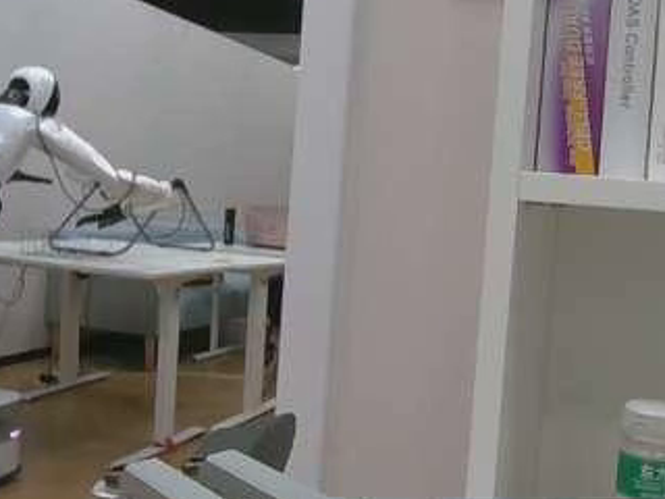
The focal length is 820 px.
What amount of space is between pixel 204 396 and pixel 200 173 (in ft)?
6.700

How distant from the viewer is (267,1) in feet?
22.702

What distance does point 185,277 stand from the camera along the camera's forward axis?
10.140ft

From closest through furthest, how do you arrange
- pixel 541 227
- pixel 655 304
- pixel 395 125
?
1. pixel 541 227
2. pixel 655 304
3. pixel 395 125

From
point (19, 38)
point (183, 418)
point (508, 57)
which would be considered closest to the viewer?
point (508, 57)

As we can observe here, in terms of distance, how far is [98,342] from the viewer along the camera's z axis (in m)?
4.669

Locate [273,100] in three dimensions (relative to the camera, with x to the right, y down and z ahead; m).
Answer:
(-0.446, -1.161, 6.471)

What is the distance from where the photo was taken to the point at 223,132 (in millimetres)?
5873

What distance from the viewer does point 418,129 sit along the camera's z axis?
77.2 centimetres

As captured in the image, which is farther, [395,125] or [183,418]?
[183,418]

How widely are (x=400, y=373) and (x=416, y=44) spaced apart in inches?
12.38

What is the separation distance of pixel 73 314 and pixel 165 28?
214.8 centimetres

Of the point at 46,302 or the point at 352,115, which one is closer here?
the point at 352,115

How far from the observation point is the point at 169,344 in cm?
314.0

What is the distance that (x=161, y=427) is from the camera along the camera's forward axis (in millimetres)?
3227

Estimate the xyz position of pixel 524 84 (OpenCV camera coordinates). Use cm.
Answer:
(11.8, -10.2, 48.9)

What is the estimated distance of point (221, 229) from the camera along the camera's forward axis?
17.637ft

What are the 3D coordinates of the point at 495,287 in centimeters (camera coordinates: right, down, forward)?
(10.1, 2.4, 50.0)

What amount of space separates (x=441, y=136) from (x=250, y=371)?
3003mm

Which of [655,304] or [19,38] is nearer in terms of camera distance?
[655,304]

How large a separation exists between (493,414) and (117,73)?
4756 mm

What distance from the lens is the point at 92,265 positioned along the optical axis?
124.95 inches

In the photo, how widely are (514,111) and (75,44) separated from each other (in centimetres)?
453.0
